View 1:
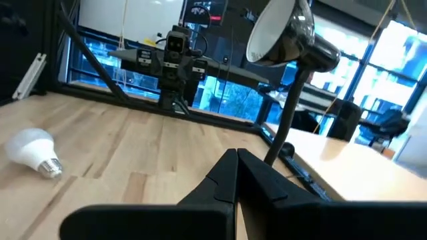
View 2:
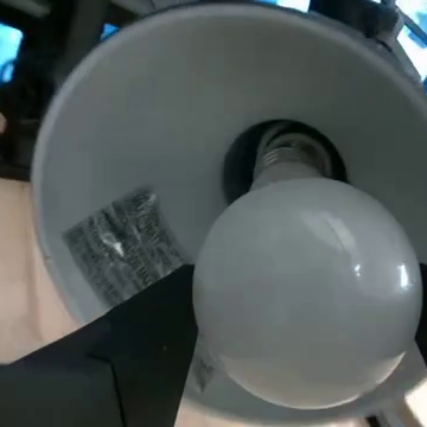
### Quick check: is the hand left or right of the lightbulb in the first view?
right

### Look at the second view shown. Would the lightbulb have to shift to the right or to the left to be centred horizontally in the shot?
left

